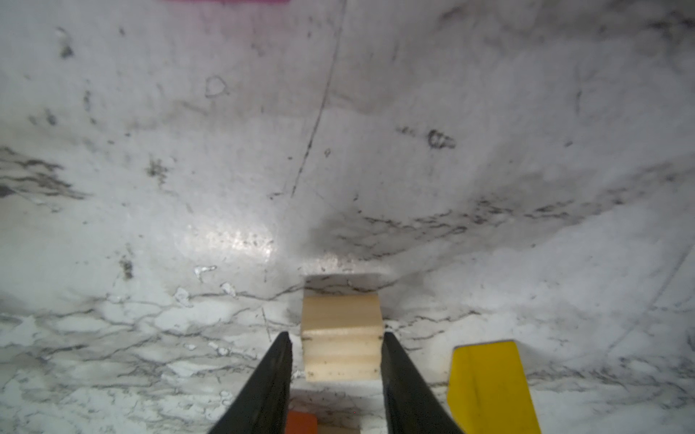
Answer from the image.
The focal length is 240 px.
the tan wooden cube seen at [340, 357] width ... 2.9 centimetres.
